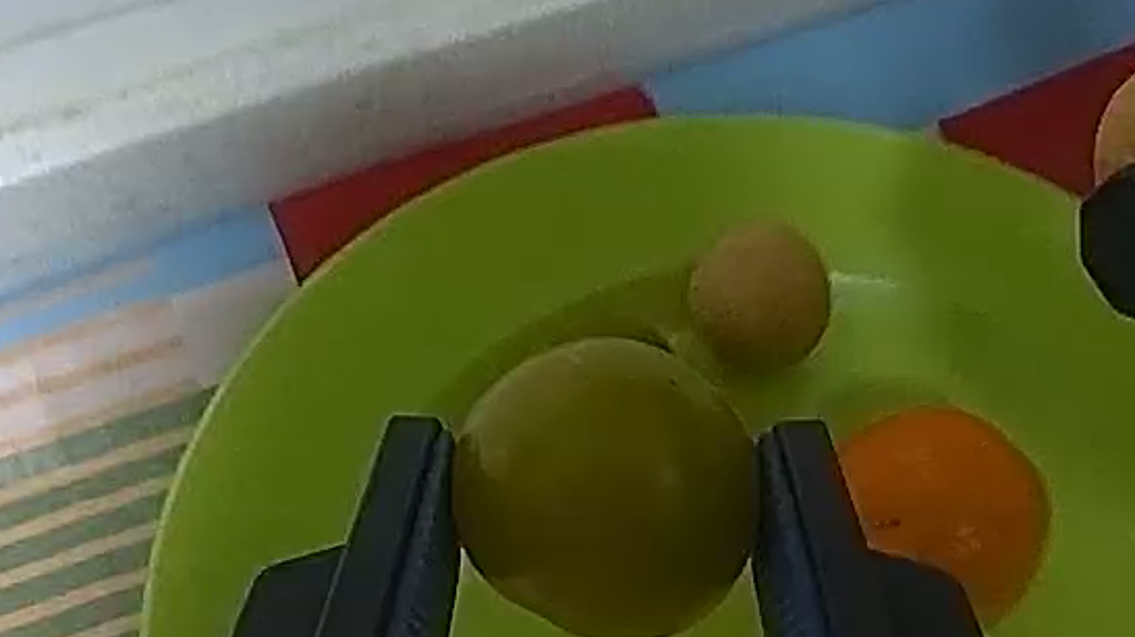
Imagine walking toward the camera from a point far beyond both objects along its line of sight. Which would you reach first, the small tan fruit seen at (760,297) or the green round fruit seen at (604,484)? The small tan fruit
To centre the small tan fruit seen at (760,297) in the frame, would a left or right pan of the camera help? Right
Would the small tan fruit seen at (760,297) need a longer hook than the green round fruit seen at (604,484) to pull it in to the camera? Yes
